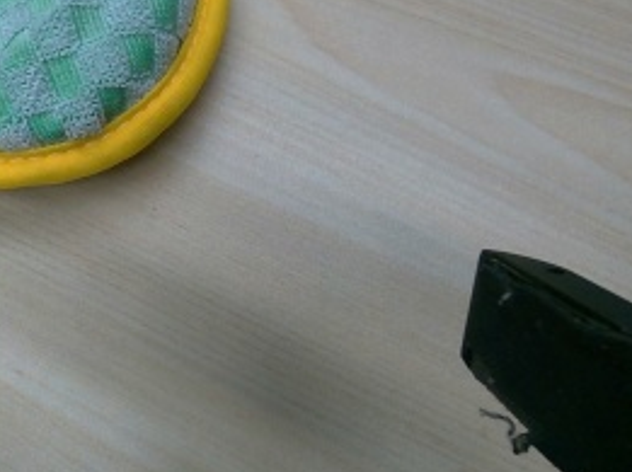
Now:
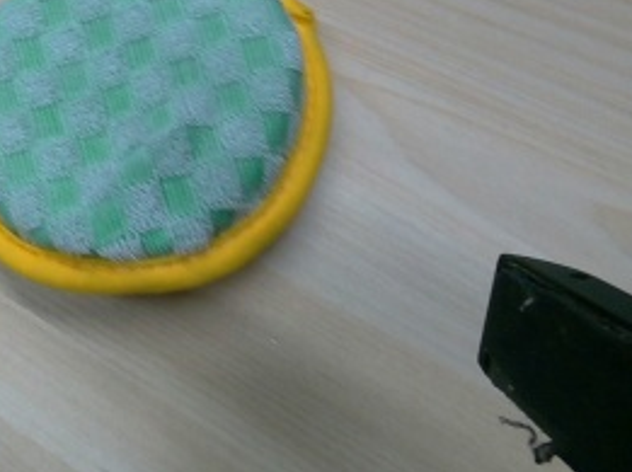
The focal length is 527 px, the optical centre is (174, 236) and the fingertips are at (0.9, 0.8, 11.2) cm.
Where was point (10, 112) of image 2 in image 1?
out of view
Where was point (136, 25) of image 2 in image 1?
out of view
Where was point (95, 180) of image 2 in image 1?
out of view
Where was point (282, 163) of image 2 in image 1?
[173, 42]
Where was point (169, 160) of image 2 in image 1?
[52, 40]
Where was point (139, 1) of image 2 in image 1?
out of view
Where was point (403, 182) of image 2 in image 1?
[306, 65]
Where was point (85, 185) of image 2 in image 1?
out of view
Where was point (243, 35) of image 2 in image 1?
out of view
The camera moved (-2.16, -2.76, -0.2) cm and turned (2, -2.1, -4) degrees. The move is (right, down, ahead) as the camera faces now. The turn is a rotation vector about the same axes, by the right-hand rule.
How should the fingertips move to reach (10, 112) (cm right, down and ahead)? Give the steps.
Match in image 1: out of view, so can't triangulate
Depth ≈ 15.3 cm
Right of the camera = (x - centre x) × depth / focal length = (10 - 174) × 15.3 / 527 = -4.8 cm
Down from the camera = (y - centre y) × depth / focal length = (112 - 236) × 15.3 / 527 = -3.6 cm
Offset = (right, down, depth) - fingertips = (-4.8, -3.6, 15.3) - (0.9, 0.8, 11.2) = (-5.7, -4.4, 4.1) cm
Is that point where the fingertips would close? no
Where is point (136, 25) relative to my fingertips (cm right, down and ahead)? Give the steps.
Match in image 1: out of view, so can't triangulate
Depth ≈ 15.6 cm
Right of the camera = (x - centre x) × depth / focal length = (136 - 174) × 15.6 / 527 = -1.1 cm
Down from the camera = (y - centre y) × depth / focal length = (25 - 236) × 15.6 / 527 = -6.2 cm
Offset = (right, down, depth) - fingertips = (-1.1, -6.2, 15.6) - (0.9, 0.8, 11.2) = (-2.0, -7.0, 4.4) cm
Is that point where the fingertips would close? no
